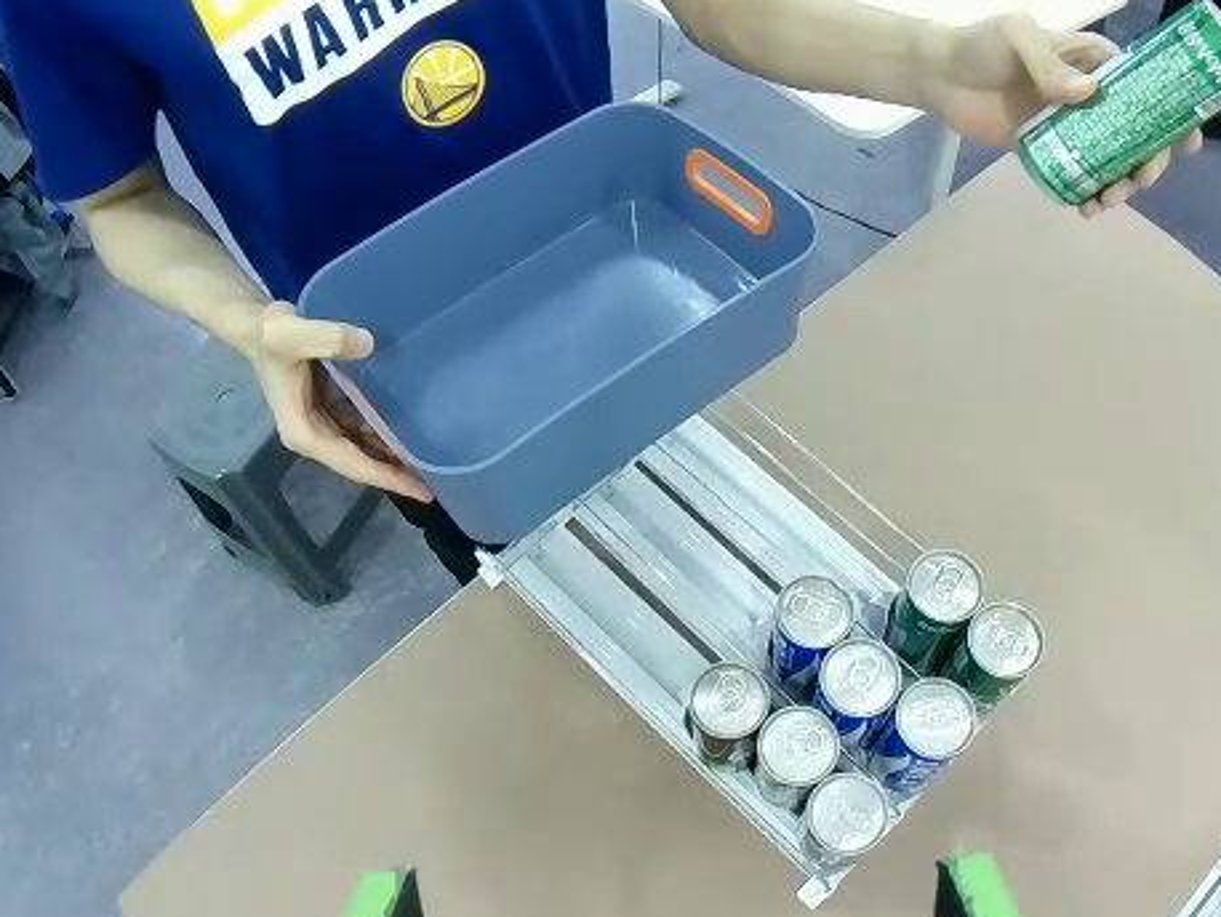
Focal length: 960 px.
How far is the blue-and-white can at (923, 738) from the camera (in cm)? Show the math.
True span ≈ 4.6 cm
Opposite edges: (896, 711), (947, 762)
Apparent span = √((947 − 896)² + (762 − 711)²) = 72 px
Depth = focal length × true span ÷ apparent span = 960 × 4.6 ÷ 72 = 61.3 cm
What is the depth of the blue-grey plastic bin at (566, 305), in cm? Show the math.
True span ≈ 29.1 cm
Opposite edges: (381, 431), (754, 169)
Apparent span = √((754 − 381)² + (431 − 169)²) = 456 px
Depth = focal length × true span ÷ apparent span = 960 × 29.1 ÷ 456 = 61.3 cm
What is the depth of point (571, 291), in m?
0.64
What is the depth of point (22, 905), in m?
1.52
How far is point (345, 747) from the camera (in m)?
0.74
